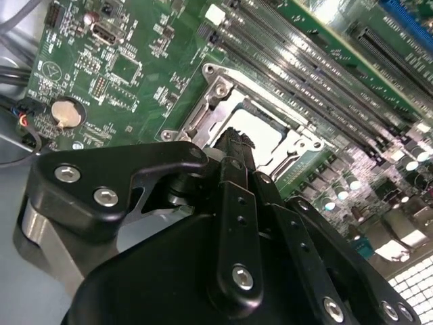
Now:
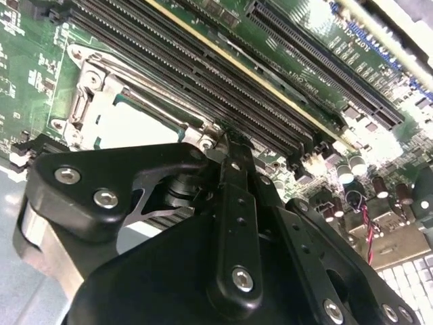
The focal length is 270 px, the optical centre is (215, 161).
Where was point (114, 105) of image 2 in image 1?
[233, 112]
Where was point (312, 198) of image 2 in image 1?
[379, 188]
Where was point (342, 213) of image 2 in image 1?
[407, 198]
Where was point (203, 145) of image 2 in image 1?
[300, 144]
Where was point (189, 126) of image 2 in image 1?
[290, 128]
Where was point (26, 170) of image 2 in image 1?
hidden
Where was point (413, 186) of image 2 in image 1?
out of view
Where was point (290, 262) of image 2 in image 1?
on the gripper
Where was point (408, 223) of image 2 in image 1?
out of view
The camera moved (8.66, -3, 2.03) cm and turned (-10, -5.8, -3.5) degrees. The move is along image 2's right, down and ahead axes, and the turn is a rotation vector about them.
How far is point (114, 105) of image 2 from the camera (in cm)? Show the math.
In image 1: (233, 112)
Lens distortion: small
With the camera's turn undone = (233, 112) rotated by (10, 5.8, 3.5) degrees = (267, 62)
Disparity in x = 267 - 114 = 153 px
Pixels from centre = 267 - 215 = 52 px
Depth = (focal length * move right - pixels from centre * move ahead) / disparity = (270 * 8.66 - 52 * 2.03) / 153 = (2338.2 - 105.56) / 153 = 2232.64 / 153 = 14.6 cm
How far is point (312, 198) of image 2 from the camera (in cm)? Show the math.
In image 1: (379, 188)
Lens distortion: small
With the camera's turn undone = (379, 188) rotated by (10, 5.8, 3.5) degrees = (417, 152)
Disparity in x = 417 - 312 = 105 px
Pixels from centre = 417 - 215 = 202 px
Depth = (focal length * move right - pixels from centre * move ahead) / disparity = (270 * 8.66 - 202 * 2.03) / 105 = (2338.2 - 410.06) / 105 = 1928.14 / 105 = 18.4 cm
